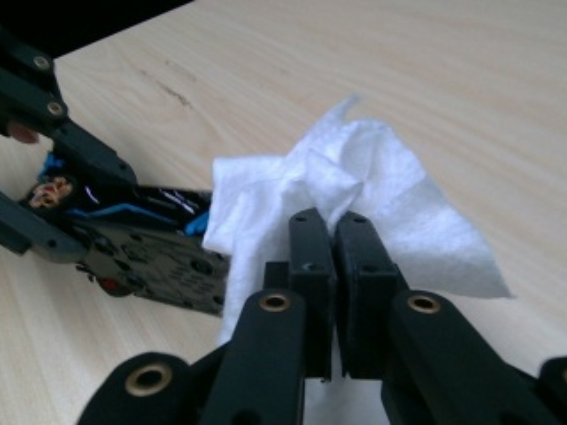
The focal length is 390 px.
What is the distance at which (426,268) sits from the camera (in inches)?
4.13

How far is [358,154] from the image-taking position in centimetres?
12.5

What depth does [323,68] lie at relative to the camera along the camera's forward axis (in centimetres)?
31.8

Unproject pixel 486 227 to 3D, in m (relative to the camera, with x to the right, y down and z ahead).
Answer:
(0.102, 0.008, 0.191)

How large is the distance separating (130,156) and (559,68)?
0.313 m

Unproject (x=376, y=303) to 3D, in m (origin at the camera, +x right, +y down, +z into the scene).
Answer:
(0.017, 0.017, 0.072)

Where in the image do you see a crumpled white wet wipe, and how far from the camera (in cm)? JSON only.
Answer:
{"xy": [357, 190], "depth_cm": 10.3}

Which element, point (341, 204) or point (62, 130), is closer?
point (341, 204)

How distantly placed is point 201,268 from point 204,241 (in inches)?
1.17

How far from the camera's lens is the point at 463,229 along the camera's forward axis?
0.111 metres

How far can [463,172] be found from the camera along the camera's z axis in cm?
21.8

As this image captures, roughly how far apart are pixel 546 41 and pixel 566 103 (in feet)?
0.280

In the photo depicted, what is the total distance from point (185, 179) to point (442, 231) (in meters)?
0.177

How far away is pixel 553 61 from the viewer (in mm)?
279

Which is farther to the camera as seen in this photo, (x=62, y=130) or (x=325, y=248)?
(x=62, y=130)

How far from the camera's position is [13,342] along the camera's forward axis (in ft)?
0.609

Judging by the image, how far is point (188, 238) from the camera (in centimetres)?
12.1

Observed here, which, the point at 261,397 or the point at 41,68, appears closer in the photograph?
the point at 261,397
